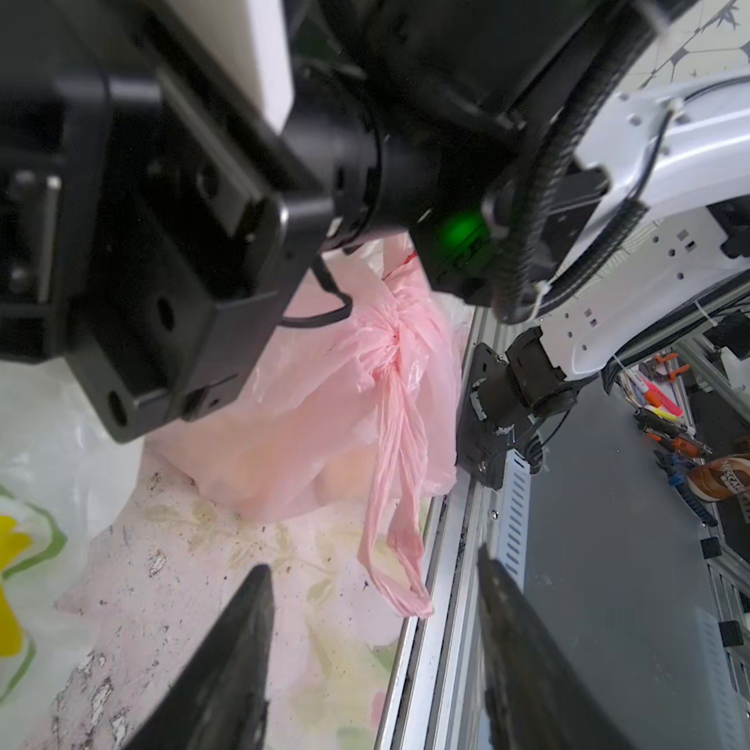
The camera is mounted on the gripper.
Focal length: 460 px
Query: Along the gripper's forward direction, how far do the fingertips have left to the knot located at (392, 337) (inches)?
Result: About 7.2 inches
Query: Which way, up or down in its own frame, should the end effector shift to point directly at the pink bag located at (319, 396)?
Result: Down
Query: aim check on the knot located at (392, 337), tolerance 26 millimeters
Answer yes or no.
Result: No
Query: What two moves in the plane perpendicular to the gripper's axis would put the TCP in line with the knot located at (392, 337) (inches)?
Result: 0.4 inches to the right / 1.7 inches down
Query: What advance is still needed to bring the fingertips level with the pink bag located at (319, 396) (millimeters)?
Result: About 168 millimeters
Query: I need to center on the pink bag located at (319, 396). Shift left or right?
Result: Left
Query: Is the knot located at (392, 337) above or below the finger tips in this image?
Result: Above
